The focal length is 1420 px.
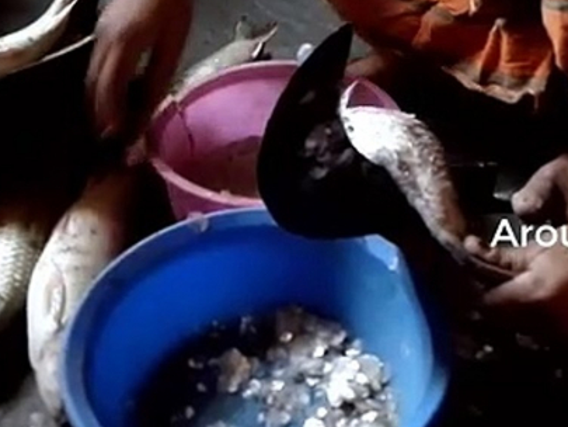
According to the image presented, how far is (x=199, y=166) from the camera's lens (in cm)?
148

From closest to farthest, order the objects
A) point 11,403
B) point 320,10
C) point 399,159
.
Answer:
point 399,159, point 11,403, point 320,10

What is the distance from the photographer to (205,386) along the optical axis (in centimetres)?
131

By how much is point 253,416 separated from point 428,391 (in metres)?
0.21

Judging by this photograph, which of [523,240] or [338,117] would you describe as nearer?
[338,117]

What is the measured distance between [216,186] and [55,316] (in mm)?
228

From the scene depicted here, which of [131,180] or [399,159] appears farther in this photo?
[131,180]

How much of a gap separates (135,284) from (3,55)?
0.33 meters

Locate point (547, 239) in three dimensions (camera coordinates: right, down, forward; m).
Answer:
(0.22, 0.02, 1.18)

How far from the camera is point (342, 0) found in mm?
1417

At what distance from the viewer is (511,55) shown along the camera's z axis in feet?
4.34

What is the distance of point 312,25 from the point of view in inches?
69.1

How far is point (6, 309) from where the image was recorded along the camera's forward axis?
1.40 meters

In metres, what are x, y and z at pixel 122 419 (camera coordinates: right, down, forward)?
(-0.14, 0.18, 1.26)

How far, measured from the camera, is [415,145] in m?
1.15

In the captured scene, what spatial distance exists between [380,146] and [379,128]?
0.02 m

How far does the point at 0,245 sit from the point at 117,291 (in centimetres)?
25

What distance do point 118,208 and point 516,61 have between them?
432 millimetres

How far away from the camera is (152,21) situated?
1.38 metres

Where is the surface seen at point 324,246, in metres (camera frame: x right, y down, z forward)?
(0.04, 0.03, 1.30)

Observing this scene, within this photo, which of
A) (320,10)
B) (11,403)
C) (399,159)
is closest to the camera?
(399,159)

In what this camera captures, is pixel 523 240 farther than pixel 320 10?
No

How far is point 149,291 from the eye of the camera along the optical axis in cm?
128
